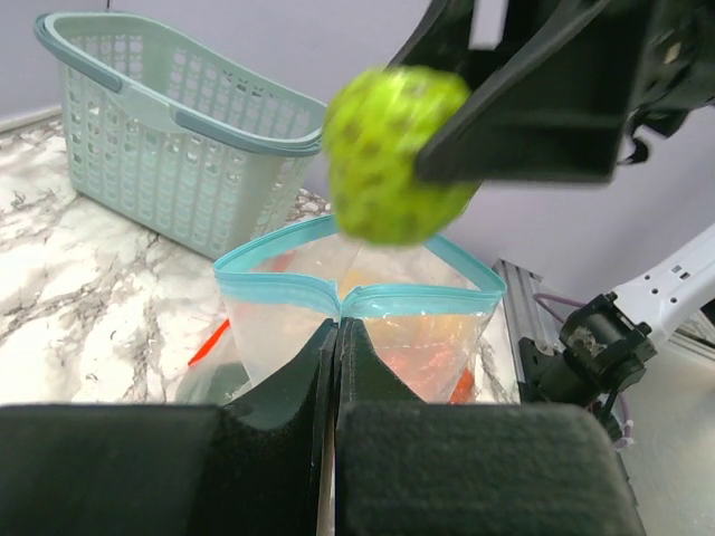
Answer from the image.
> Who's farther from the camera here, point (603, 134) or point (103, 364)?
point (103, 364)
> Who's farther from the camera here, point (505, 175) or point (649, 458)?
point (649, 458)
> Who's farther from the camera here, point (20, 226) or point (410, 191)?
point (20, 226)
> In this photo, does point (670, 87) lie less than 14 inches from the point the shot was taken from? True or false?
True
